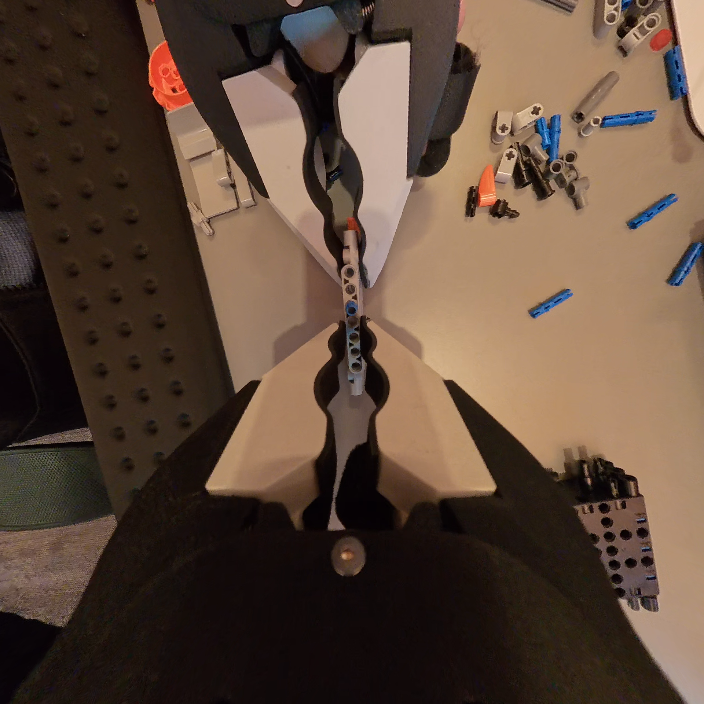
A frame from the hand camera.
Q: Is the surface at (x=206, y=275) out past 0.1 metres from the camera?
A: Yes
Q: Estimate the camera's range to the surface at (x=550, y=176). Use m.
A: 0.164
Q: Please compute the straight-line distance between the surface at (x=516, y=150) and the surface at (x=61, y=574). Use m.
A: 1.788
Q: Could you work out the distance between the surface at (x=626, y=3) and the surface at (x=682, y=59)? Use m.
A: 0.041
